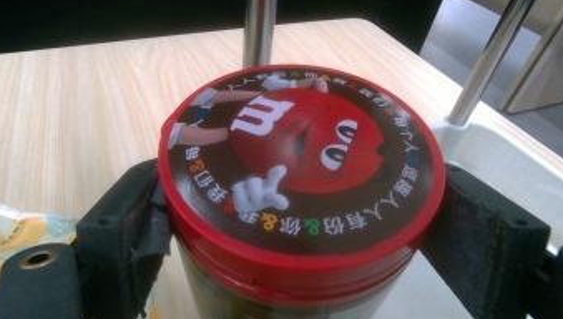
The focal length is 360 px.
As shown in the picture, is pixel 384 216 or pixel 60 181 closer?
pixel 384 216

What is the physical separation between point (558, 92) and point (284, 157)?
188.5 centimetres

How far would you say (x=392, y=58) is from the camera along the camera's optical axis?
484 mm

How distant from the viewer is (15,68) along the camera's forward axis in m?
0.381

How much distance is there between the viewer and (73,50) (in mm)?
420

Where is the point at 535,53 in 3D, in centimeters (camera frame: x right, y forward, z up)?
(93.5, 138.5, 39.0)

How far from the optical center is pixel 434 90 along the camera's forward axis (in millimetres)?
438

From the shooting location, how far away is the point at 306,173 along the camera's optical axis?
7.6 centimetres

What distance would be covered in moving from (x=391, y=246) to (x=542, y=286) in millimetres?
28

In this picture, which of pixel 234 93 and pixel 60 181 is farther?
pixel 60 181

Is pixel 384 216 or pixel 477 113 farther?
pixel 477 113

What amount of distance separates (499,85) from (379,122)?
5.955 feet

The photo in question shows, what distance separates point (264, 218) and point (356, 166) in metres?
0.024

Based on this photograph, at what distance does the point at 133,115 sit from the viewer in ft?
1.130

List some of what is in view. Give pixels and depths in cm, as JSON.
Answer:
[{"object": "red cartoon-face lid", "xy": [296, 161], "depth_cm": 7.8}]

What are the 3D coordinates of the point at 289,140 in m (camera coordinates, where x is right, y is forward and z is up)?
(0.002, 0.082, 0.004)

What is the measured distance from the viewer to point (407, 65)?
0.476 metres

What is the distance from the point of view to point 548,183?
0.244 m
